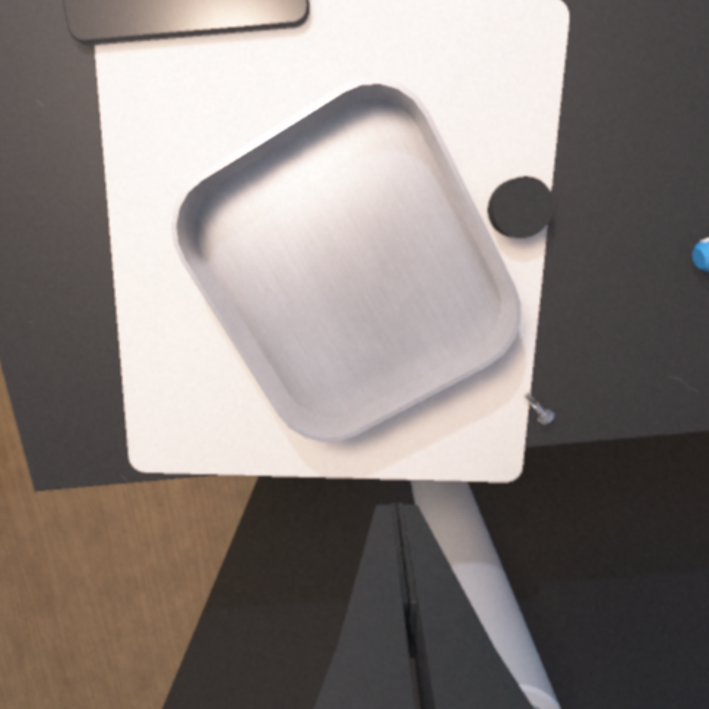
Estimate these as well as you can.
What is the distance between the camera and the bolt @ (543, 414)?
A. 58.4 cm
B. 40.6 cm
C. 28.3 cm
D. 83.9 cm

B

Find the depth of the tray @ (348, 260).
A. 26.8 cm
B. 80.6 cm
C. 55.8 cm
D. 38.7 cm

D

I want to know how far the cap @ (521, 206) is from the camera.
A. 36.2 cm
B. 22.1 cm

A

